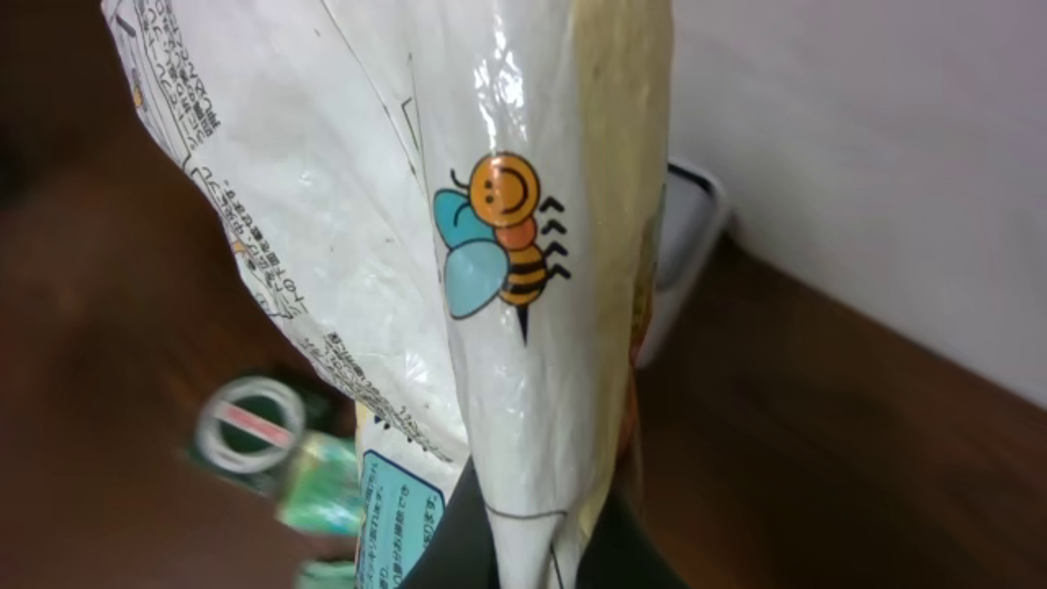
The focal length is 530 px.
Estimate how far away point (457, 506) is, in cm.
7.1
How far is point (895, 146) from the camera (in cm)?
31.0
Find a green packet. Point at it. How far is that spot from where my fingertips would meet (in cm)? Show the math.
Where the fingertips would meet: pixel (517, 487), depth ≈ 9.5 cm
Green packet: pixel (321, 506), depth ≈ 28.6 cm
Ahead = object depth - fingertip depth = 28.6 - 9.5 = 19.1 cm
Right of the fingertips ≈ -10.7 cm
Down from the fingertips ≈ 8.1 cm
Straight-line distance = sqrt(ahead^2 + right^2 + down^2) = sqrt(19.1^2 + (-10.7)^2 + 8.1^2) = 23.3 cm
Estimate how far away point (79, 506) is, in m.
0.310
